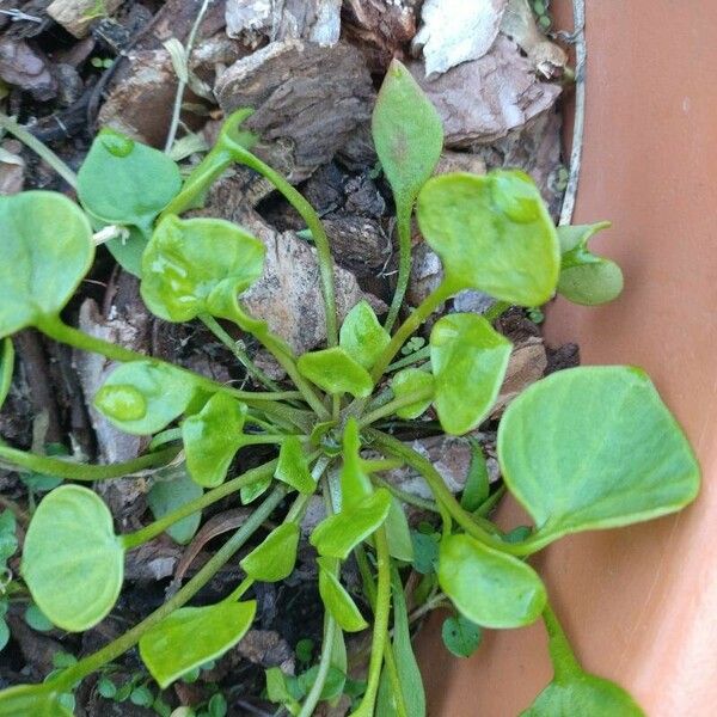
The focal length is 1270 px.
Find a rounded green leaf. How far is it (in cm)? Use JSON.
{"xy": [595, 452], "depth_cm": 16.2}
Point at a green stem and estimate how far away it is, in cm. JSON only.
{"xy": [172, 601], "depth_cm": 18.1}
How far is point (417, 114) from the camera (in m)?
0.184
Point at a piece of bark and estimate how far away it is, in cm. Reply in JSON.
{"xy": [299, 100], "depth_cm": 19.9}
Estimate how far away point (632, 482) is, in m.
0.160
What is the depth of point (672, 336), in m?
0.168
